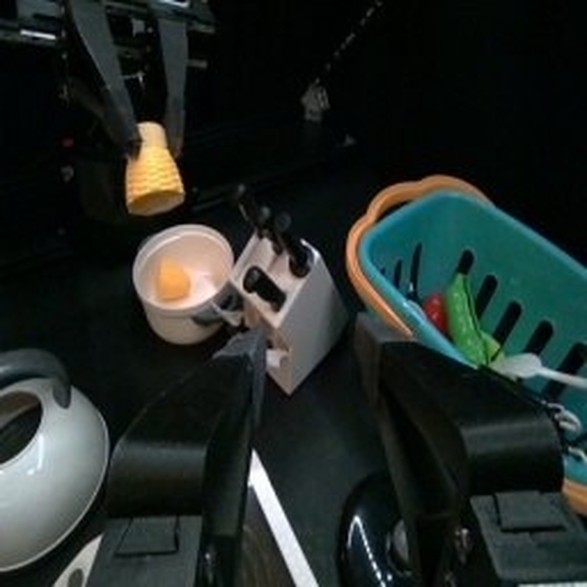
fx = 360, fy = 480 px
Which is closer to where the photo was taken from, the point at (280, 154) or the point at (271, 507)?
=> point at (271, 507)
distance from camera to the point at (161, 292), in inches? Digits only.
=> 17
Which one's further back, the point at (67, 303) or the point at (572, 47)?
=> point at (67, 303)
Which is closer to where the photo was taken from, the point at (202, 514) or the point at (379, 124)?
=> point at (202, 514)
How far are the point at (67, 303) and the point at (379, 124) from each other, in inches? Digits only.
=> 21
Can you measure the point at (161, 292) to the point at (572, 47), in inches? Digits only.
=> 20
